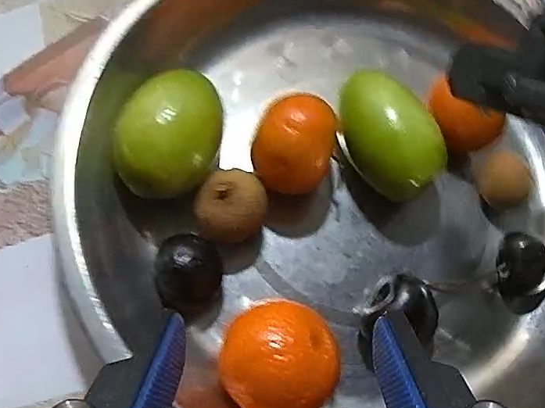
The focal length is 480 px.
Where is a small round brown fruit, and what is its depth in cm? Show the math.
Pixel: (228, 205)
Opposite edges: (194, 206), (267, 206)
Size in pixels = 267 − 194 = 73 px
True size ≈ 2.5 cm
Distance from the camera = focal length × true size / size in pixels = 480 × 2.5 / 73 = 16.4 cm
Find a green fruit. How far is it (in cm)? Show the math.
Pixel: (168, 132)
Opposite edges: (113, 134), (221, 134)
Size in pixels = 221 − 113 = 108 px
True size ≈ 3.8 cm
Distance from the camera = focal length × true size / size in pixels = 480 × 3.8 / 108 = 16.9 cm
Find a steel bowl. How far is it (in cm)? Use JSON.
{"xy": [272, 19], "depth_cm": 21.5}
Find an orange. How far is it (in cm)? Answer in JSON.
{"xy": [281, 354], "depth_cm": 13.6}
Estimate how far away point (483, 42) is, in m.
0.216
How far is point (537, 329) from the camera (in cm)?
17.7
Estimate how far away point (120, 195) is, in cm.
17.0
